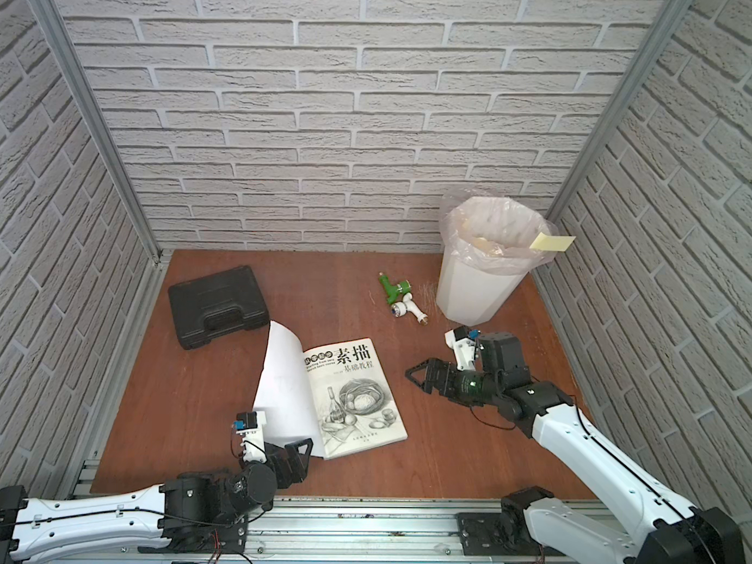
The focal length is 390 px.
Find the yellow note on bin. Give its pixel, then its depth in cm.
(544, 243), 87.8 cm
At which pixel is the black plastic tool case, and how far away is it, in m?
(205, 309), 1.021 m
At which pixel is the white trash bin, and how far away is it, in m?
(486, 260), 0.843 m
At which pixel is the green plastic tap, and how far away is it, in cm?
(395, 293), 111.7 cm
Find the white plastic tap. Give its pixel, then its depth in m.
(407, 304), 1.083 m
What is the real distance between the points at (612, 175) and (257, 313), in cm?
91.3
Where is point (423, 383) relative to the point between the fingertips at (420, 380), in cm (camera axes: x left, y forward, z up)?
1.7, -9.1, 1.4
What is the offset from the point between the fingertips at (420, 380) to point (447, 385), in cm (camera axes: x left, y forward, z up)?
-2.1, -10.7, 1.5
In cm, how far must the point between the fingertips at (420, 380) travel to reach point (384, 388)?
12.3
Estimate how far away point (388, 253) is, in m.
1.246
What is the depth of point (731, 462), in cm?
65.0
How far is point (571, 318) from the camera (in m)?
1.076
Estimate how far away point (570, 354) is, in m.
1.067
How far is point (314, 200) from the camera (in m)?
1.116
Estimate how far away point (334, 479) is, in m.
0.826
